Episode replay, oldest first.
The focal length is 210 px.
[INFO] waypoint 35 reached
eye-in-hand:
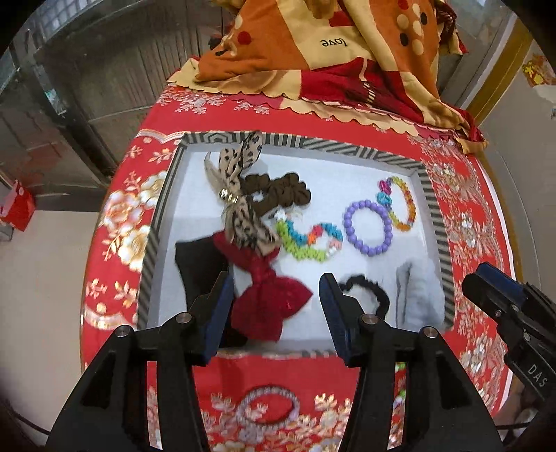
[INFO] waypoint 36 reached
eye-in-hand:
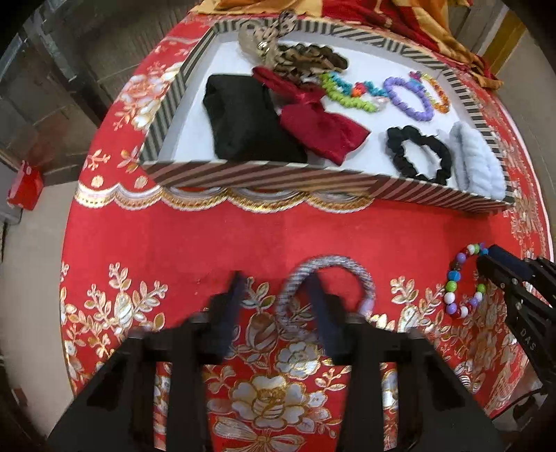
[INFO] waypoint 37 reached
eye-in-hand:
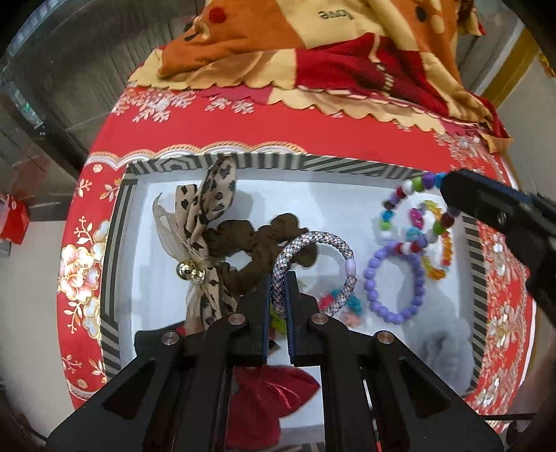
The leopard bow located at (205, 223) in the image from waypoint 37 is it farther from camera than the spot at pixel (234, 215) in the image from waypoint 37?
No.

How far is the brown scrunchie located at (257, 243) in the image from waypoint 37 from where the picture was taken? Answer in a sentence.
The brown scrunchie located at (257, 243) in the image from waypoint 37 is at a depth of 14.4 cm.

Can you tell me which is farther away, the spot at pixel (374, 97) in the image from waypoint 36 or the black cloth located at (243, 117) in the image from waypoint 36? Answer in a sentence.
In terms of distance to the camera, between the spot at pixel (374, 97) in the image from waypoint 36 and the black cloth located at (243, 117) in the image from waypoint 36 the larger belongs to the spot at pixel (374, 97) in the image from waypoint 36.

